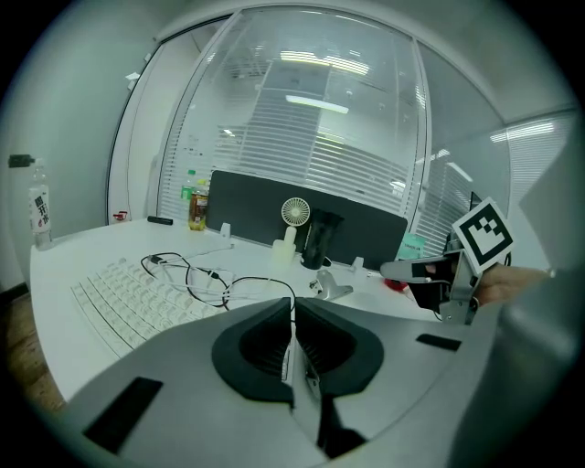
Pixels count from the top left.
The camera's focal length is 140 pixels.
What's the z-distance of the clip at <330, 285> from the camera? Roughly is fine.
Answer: Somewhere near 32 cm.
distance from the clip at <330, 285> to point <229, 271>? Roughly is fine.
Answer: They're about 25 cm apart.
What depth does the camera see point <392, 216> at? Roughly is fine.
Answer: That's 45 cm.
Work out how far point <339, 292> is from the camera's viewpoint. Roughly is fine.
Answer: Maybe 32 cm.
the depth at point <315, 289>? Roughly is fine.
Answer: The depth is 34 cm.
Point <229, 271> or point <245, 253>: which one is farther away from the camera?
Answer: It's point <245, 253>.
